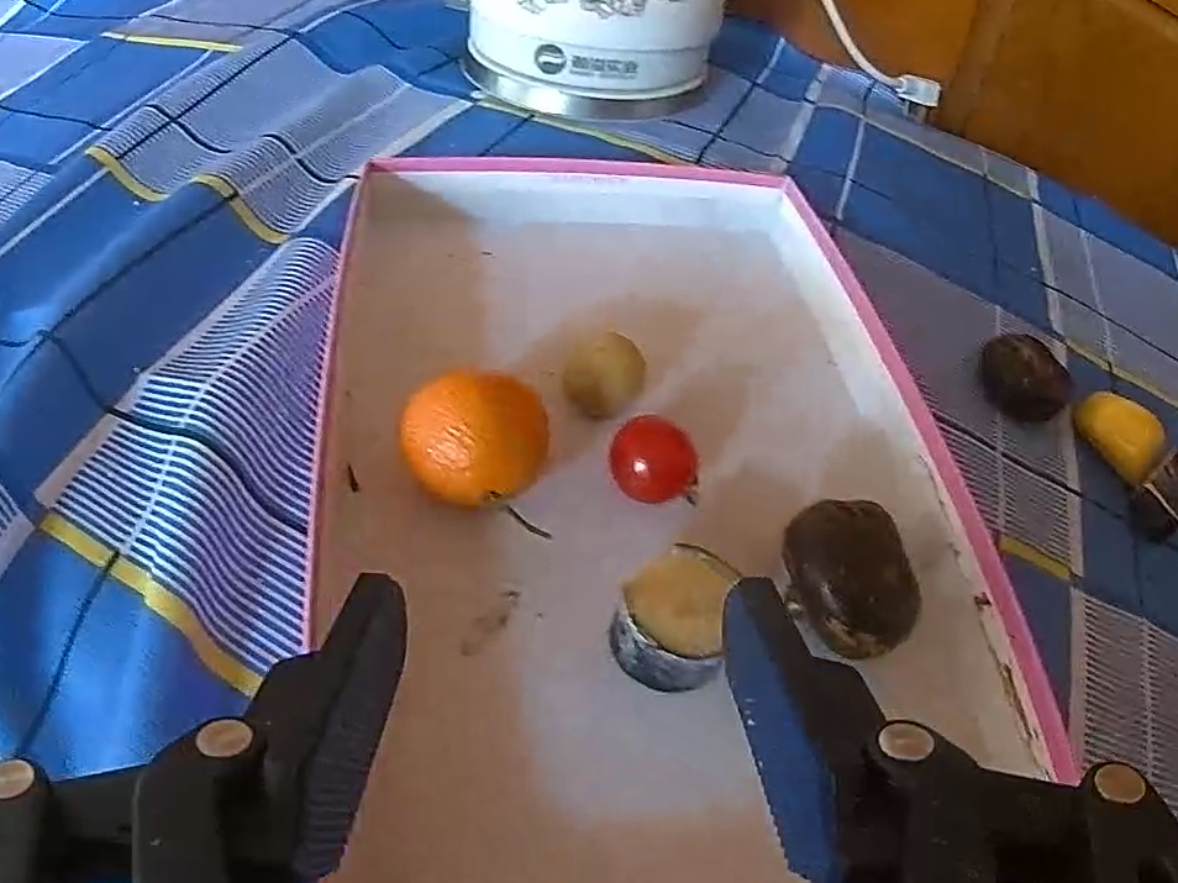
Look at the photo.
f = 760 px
(1) To shift a digital zoom from framing the dark brown fruit at pixel (851,581) to framing the red tomato at pixel (652,458), which horizontal direction must the view pan in the image, right or left?
Solution: left
(2) For a person facing the camera, which one is on their right, the red tomato at pixel (652,458) or the dark brown fruit at pixel (851,581)?
Solution: the red tomato
